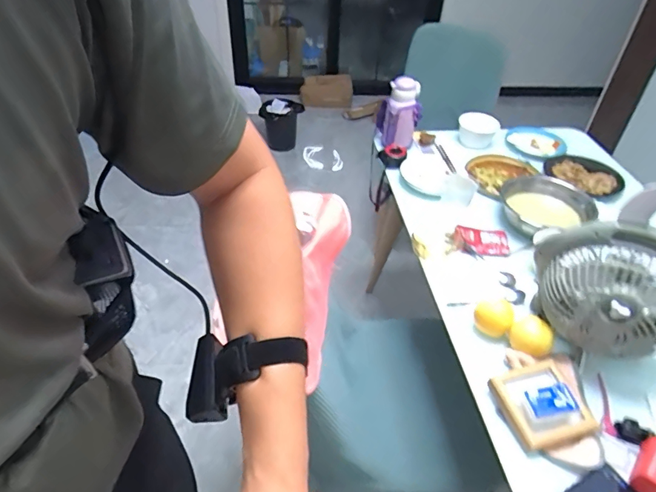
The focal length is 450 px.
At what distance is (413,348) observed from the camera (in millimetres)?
1163

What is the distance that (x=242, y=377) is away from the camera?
352mm

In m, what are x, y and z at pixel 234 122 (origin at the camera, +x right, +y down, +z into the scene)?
(-0.074, -0.098, 0.356)

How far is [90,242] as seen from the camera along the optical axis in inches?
14.52

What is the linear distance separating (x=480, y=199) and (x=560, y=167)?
1.022 feet

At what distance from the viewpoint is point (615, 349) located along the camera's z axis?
747 millimetres

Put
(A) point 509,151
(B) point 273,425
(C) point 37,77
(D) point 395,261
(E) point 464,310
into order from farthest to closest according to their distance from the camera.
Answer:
(D) point 395,261, (A) point 509,151, (E) point 464,310, (B) point 273,425, (C) point 37,77

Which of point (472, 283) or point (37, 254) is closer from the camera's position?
point (37, 254)

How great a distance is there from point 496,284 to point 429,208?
0.956 ft

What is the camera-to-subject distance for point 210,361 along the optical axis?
382mm

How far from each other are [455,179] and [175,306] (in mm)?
1238

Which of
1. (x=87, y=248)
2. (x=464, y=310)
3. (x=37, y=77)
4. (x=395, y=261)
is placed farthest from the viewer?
(x=395, y=261)

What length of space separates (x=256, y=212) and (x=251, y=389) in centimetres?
14.4

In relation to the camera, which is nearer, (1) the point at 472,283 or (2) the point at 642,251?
(2) the point at 642,251

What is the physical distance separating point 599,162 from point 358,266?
1.021 metres

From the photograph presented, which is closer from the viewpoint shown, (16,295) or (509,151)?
(16,295)

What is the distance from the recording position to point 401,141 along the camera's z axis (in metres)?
1.331

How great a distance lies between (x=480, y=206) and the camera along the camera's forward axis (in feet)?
3.696

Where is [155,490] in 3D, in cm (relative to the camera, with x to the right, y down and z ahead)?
(-22.8, 32.3, 59.1)

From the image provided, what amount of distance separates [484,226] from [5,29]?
105.7cm

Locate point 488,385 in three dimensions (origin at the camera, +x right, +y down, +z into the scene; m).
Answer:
(0.266, 0.231, 0.754)

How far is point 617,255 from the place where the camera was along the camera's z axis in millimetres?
741

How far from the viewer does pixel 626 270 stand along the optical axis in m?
0.765
